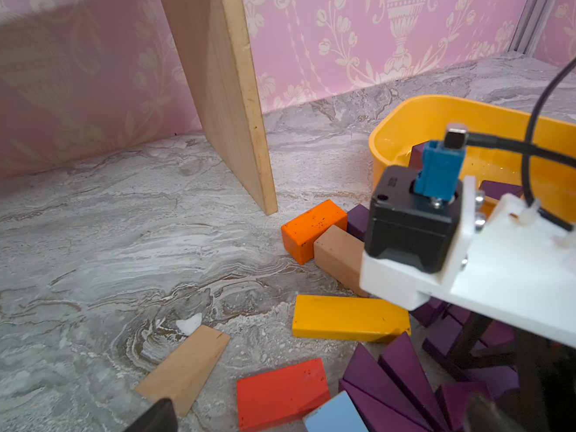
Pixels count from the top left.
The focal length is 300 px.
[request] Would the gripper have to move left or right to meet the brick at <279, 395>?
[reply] left
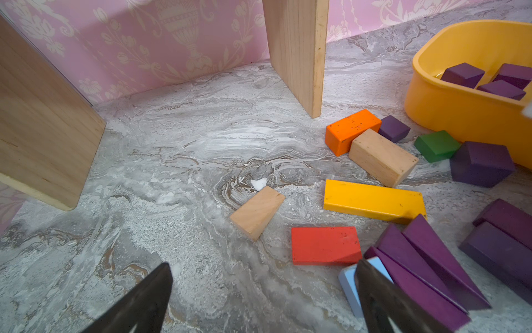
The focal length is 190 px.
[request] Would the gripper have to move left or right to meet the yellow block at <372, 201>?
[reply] right
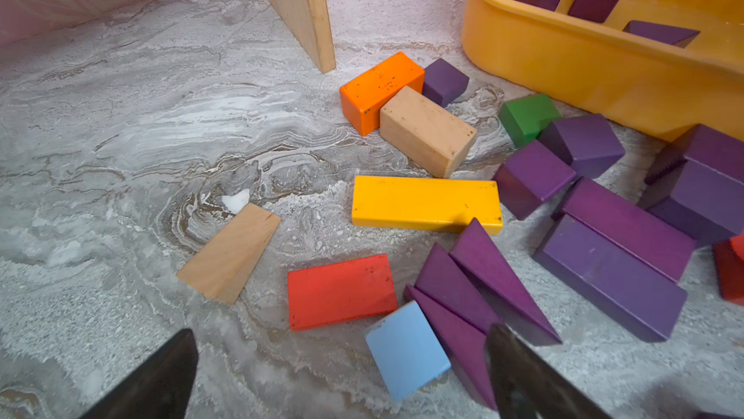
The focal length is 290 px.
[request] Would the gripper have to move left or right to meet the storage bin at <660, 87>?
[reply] right
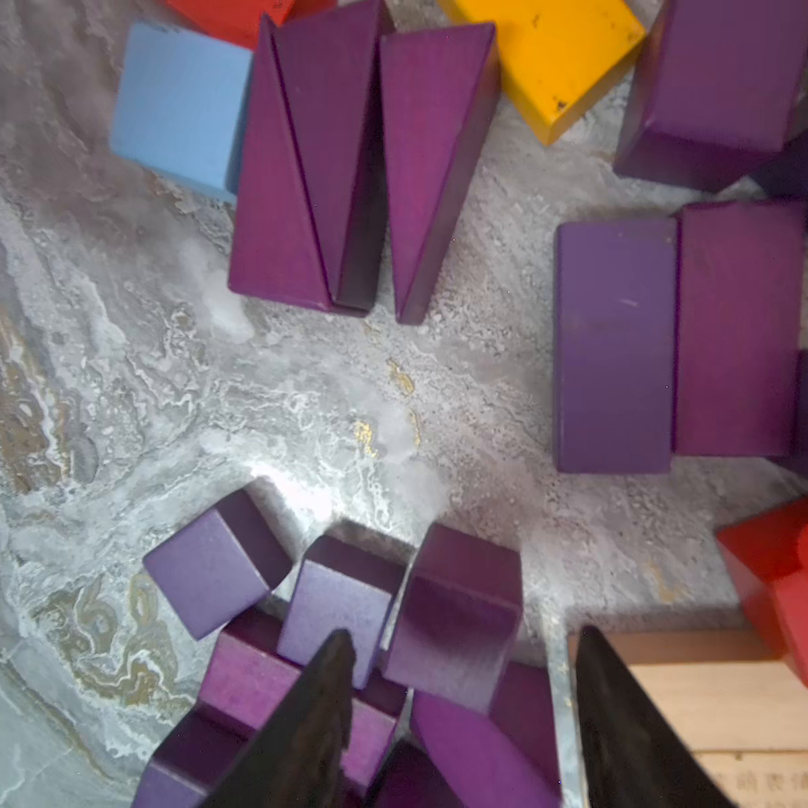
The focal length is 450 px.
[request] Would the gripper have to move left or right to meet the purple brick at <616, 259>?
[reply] right
